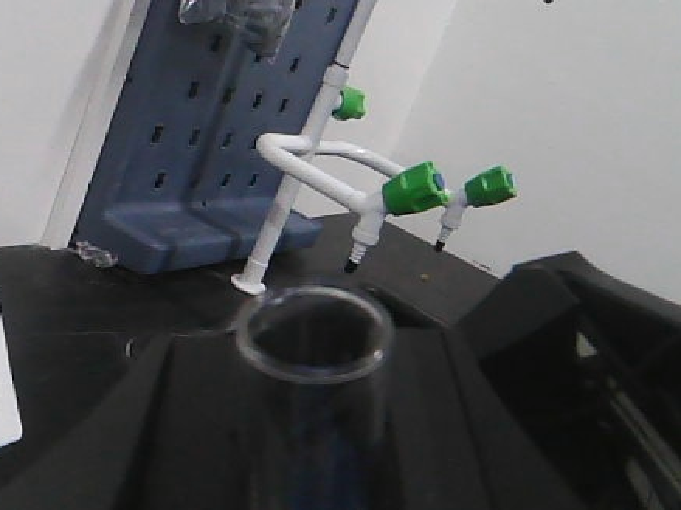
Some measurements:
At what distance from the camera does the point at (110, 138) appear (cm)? 76.2 centimetres.
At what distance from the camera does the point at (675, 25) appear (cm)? 127.3 centimetres.
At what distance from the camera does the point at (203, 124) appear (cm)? 87.1 centimetres.
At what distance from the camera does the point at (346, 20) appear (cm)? 104.1 centimetres.
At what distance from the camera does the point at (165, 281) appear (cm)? 81.4 centimetres.
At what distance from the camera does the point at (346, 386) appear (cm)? 8.5 centimetres.
